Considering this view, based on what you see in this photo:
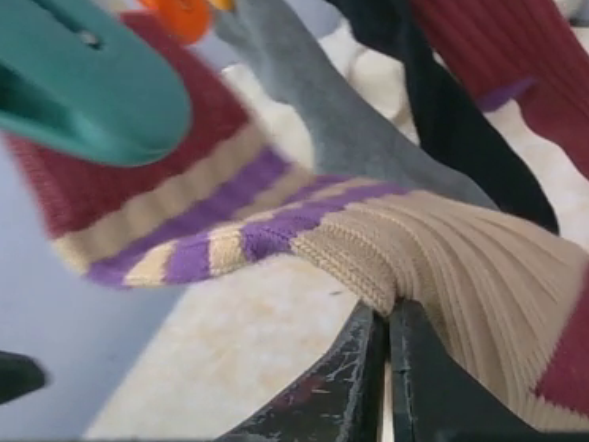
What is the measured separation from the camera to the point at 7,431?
76.3 cm

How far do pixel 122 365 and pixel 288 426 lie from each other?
76.4cm

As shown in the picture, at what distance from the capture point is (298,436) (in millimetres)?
77

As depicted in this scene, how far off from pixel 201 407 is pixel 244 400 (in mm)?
52

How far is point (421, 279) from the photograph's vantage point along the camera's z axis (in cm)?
13.1

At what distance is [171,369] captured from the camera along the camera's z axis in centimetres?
72.1

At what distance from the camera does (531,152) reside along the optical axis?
579 millimetres

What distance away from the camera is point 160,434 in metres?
0.674

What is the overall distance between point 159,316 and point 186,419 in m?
0.180

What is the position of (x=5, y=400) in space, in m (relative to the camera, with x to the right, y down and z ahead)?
(-0.103, 0.065, 0.269)

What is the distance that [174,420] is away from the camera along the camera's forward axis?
67.3cm

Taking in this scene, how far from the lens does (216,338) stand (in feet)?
2.317

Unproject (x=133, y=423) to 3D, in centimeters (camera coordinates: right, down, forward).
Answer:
(-15.4, 20.0, 71.0)

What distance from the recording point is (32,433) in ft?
2.552

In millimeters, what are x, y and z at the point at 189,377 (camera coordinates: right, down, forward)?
(-99, 153, 697)
